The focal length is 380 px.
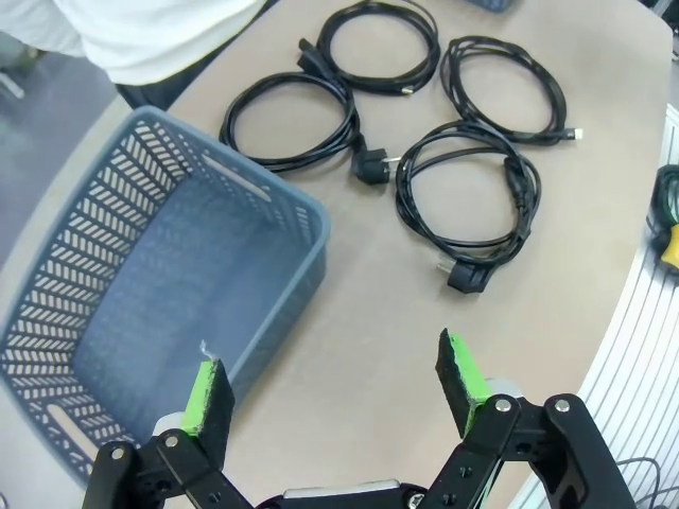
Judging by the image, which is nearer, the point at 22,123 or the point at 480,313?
the point at 480,313

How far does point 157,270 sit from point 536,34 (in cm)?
61.4

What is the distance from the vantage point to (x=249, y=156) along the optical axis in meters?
0.42

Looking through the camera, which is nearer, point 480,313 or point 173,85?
point 480,313

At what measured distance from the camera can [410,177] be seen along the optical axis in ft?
1.29

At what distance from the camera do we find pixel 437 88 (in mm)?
435

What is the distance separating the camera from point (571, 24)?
0.47 meters

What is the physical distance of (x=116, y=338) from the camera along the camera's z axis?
1.228 feet

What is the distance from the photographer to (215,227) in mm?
399

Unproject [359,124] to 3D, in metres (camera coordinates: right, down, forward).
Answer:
(0.020, -0.152, 0.413)

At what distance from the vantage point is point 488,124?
0.40m

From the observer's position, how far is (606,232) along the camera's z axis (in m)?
0.38

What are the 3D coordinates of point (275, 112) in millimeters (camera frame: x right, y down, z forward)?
(-78, -176, 434)

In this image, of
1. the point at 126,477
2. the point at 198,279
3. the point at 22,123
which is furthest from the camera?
the point at 22,123

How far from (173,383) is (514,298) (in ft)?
1.20

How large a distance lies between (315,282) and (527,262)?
226 millimetres

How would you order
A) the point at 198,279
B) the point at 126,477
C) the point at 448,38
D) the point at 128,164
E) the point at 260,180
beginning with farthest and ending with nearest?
the point at 448,38 → the point at 198,279 → the point at 128,164 → the point at 260,180 → the point at 126,477

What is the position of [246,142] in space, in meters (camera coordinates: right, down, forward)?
(-0.110, -0.137, 0.426)

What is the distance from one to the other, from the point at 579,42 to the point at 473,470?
648mm

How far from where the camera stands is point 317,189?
407mm

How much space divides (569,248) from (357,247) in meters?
0.24

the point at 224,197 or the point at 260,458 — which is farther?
the point at 224,197

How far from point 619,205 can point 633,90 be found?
0.23 meters
